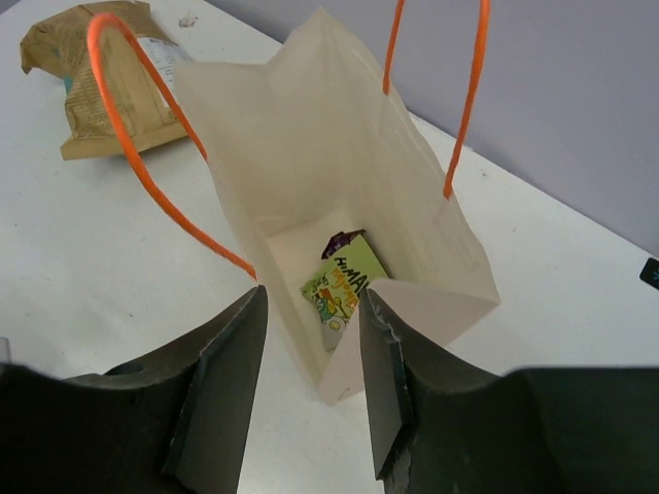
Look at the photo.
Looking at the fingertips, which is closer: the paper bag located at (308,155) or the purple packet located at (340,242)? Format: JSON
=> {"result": "paper bag"}
